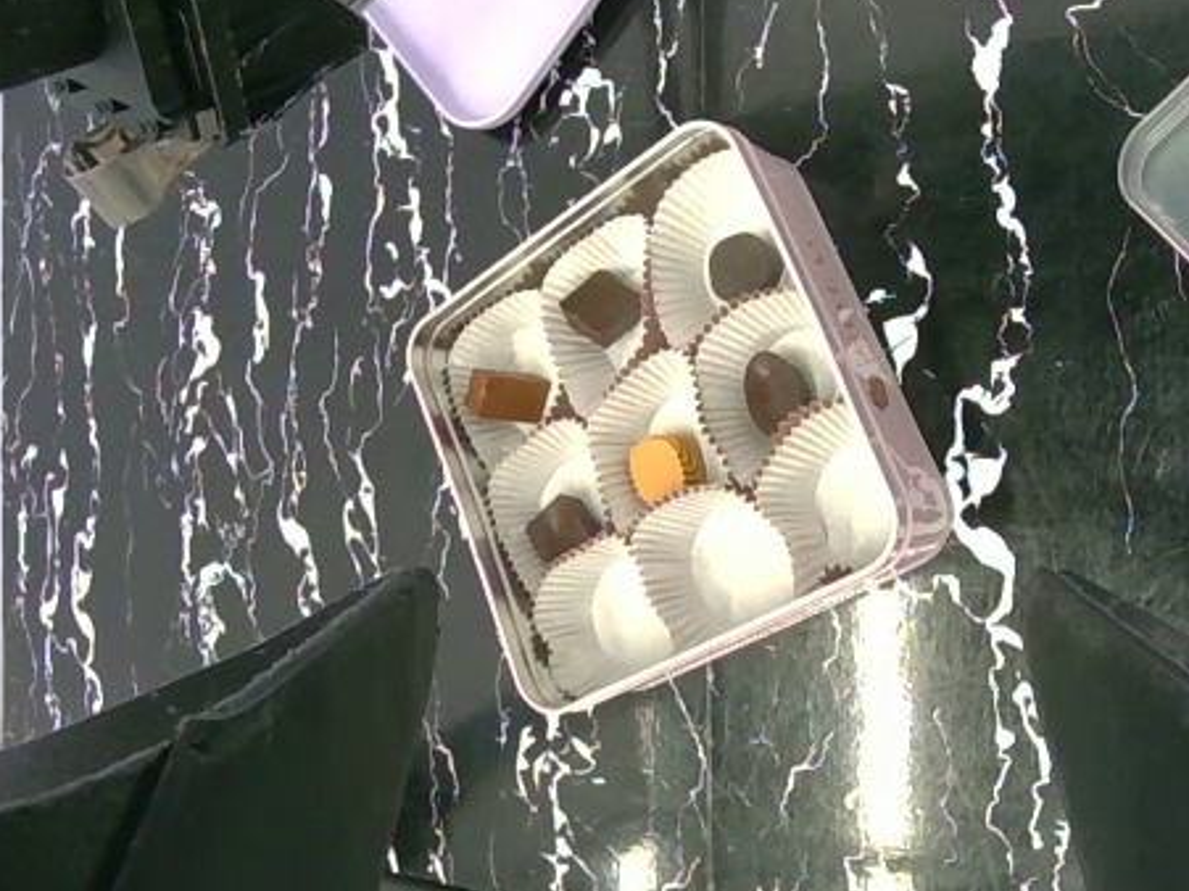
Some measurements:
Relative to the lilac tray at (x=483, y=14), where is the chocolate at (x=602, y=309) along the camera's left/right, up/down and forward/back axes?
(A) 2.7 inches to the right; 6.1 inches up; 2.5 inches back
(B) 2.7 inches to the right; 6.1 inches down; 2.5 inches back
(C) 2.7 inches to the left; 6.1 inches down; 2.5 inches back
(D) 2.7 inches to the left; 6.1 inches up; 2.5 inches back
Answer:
B
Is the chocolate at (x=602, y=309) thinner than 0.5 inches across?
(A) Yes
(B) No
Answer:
B
